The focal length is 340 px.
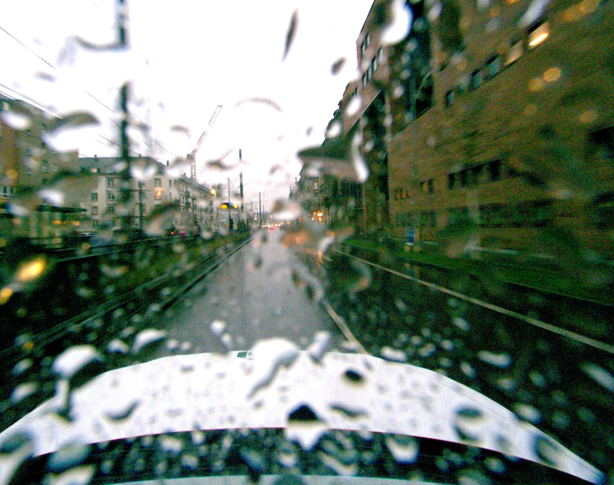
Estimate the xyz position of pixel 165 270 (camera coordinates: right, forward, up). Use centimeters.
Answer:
(-349, 787, -67)

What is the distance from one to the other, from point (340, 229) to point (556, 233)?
36955 mm

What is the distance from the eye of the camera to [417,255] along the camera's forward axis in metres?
16.4

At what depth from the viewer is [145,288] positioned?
6445 mm

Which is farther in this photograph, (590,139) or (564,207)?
(564,207)

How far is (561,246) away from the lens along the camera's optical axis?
42.0 ft

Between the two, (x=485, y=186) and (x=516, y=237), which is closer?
(x=516, y=237)

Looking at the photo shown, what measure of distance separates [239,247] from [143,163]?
41.3 feet

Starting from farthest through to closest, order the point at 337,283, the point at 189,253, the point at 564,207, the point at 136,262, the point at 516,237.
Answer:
the point at 516,237
the point at 564,207
the point at 189,253
the point at 337,283
the point at 136,262

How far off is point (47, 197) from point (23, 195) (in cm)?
501

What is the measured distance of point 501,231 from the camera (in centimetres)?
1575

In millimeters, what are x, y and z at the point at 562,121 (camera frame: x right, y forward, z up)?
(8307, 12290, 3997)

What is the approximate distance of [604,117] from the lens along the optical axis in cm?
1091

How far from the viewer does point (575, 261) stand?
12190 millimetres

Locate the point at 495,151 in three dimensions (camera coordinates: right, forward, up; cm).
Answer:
(793, 1564, 391)

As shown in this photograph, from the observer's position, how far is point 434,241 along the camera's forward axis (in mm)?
21823

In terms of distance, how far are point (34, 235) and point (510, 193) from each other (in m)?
25.7

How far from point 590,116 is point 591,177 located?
1.79 m

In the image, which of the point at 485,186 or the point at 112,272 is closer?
the point at 112,272

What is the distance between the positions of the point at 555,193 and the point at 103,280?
1415 cm

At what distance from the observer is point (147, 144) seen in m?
8.98

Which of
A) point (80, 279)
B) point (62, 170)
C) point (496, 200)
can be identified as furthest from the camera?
point (62, 170)

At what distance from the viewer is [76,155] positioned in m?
52.7
